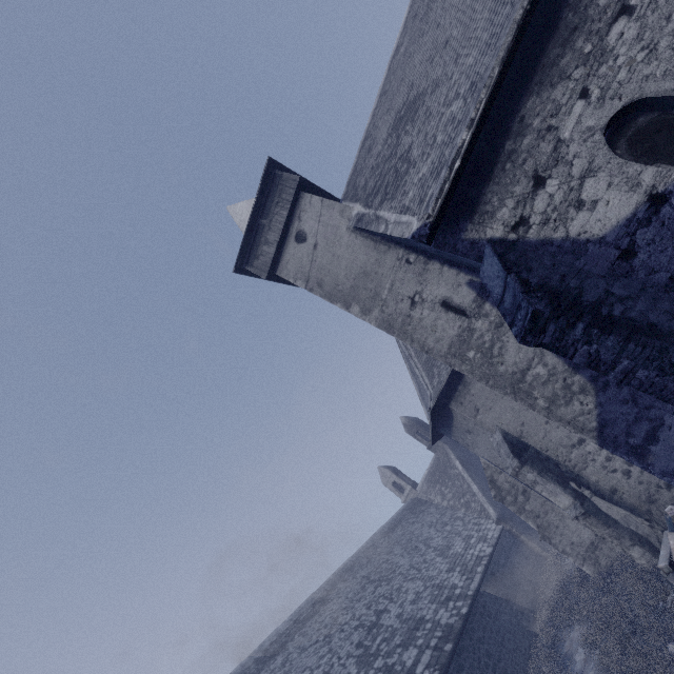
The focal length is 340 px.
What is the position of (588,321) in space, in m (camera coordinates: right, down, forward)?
(3.19, -0.19, 4.28)

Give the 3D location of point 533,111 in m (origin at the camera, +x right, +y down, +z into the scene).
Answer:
(3.21, -3.69, 5.50)

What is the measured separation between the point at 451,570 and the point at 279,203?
18987 mm

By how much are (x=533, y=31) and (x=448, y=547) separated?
879 inches

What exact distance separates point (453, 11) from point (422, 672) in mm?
19444

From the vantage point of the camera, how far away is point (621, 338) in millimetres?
4035

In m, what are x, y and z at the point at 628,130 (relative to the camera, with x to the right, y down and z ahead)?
(4.36, -3.10, 5.05)

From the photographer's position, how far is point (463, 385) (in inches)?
491

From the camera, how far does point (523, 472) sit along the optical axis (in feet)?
34.8

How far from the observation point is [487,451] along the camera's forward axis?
44.3 ft

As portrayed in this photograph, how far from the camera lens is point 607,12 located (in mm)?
4957

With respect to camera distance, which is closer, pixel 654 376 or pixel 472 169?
pixel 654 376

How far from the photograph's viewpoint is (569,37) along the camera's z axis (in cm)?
522

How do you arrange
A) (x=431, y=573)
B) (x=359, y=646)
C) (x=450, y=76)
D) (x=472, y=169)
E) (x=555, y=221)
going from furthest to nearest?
1. (x=431, y=573)
2. (x=359, y=646)
3. (x=450, y=76)
4. (x=472, y=169)
5. (x=555, y=221)

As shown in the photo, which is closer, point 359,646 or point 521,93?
point 521,93

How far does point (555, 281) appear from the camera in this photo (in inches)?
191

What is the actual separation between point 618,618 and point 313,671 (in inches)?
438

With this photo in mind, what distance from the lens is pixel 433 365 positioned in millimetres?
13438

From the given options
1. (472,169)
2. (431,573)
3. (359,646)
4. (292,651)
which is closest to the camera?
(472,169)

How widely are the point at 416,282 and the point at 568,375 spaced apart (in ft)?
13.6

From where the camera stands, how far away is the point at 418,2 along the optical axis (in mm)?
10438

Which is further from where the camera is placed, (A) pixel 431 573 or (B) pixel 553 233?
(A) pixel 431 573

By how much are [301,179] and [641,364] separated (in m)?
10.9
